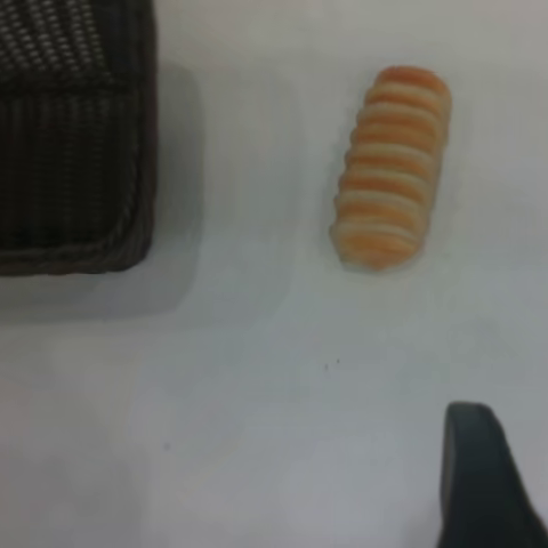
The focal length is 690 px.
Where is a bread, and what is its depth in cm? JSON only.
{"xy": [388, 182], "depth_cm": 44.3}
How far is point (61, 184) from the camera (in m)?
0.50
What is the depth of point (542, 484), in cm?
41.9
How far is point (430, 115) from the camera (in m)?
0.46
